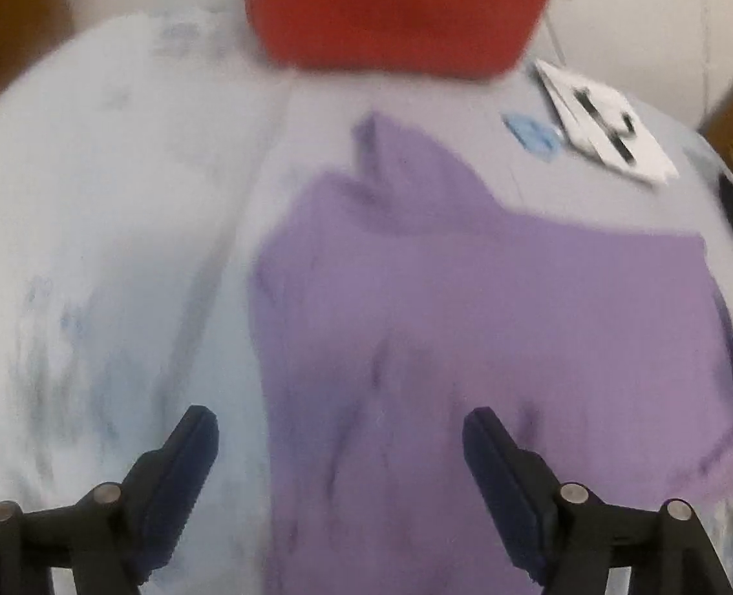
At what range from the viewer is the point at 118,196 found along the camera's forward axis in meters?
0.254

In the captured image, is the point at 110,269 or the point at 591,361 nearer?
the point at 110,269

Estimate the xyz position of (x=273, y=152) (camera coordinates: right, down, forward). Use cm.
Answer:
(-7.4, -11.8, 29.9)

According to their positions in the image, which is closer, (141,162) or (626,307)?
(141,162)

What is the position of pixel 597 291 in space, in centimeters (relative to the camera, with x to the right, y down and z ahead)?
(20.5, -0.6, 31.0)

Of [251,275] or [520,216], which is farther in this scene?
[520,216]

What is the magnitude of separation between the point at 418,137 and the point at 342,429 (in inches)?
10.21

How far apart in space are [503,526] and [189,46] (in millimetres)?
492

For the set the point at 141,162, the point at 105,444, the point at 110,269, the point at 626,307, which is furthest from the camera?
the point at 626,307

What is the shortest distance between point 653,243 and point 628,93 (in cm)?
62.6

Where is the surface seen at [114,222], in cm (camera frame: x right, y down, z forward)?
(-18.3, -5.6, 24.4)

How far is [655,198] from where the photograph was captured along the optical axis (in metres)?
0.412

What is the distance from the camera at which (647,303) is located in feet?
1.058

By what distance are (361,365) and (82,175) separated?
27.1cm

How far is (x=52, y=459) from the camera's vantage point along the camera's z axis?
0.554 ft

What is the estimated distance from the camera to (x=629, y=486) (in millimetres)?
238

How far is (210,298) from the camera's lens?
23.7 cm

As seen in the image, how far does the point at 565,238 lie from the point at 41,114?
538 mm

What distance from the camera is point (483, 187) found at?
33.0 centimetres

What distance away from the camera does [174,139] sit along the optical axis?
0.288 m

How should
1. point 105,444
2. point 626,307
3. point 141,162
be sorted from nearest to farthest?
point 105,444 < point 141,162 < point 626,307

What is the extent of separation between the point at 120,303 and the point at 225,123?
181 millimetres

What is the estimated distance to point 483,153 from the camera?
353mm
